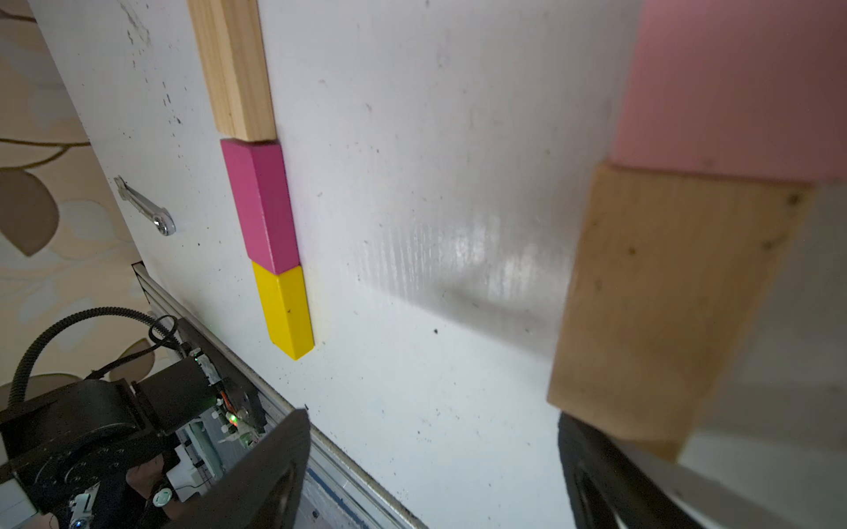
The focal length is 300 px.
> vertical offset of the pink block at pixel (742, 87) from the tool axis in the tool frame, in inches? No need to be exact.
4 up
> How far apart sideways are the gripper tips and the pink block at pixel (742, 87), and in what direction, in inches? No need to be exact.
2 right
